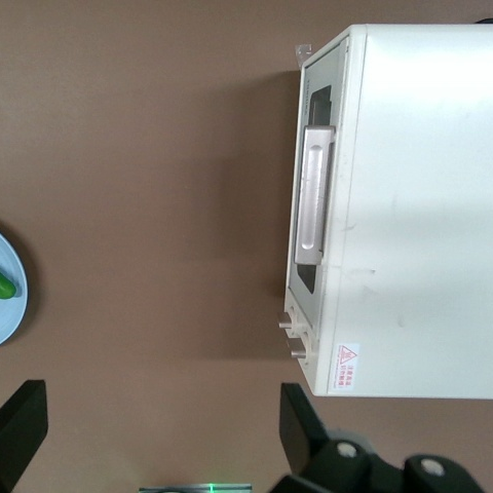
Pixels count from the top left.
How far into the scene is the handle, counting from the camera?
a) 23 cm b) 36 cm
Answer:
b
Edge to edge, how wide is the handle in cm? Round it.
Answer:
2 cm
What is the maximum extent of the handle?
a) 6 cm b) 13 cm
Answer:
b
